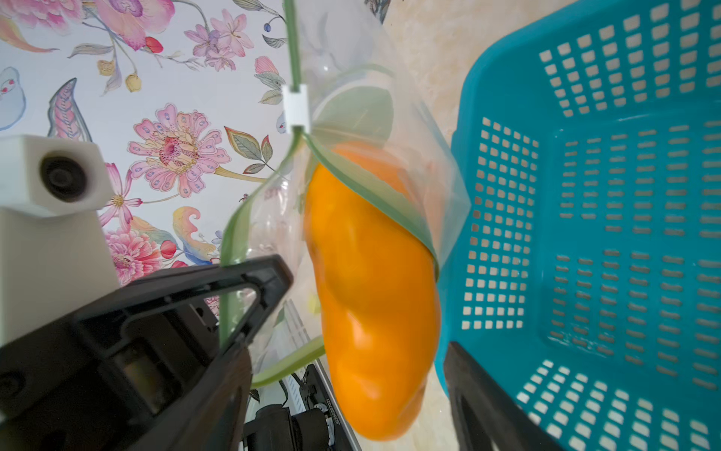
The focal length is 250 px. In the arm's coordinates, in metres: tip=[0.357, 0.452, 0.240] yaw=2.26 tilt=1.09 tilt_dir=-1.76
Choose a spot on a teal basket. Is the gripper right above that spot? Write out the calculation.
Teal basket: at (579, 284)
Going straight down, the gripper lands at: (378, 355)
Gap right in the image ≈ 0.032 m
Gap up in the image ≈ 0.032 m
Image right, in the arm's axes = (cos(yaw), sin(yaw)) = (cos(2.26), sin(2.26)) = (-0.636, 0.772)
Image up, in the arm's axes = (-sin(yaw), cos(yaw)) = (-0.772, -0.636)
Move = gap right · image right + gap up · image up = 0.032 · (-0.636, 0.772) + 0.032 · (-0.772, -0.636) = (-0.045, 0.004) m
Target = tip + move = (0.357, 0.452) + (-0.045, 0.004) = (0.312, 0.456) m
Length of the move = √((-0.045)² + 0.004²) = 0.045 m
Lined up (within 0.02 m)? 0.045 ≥ 0.02, so no
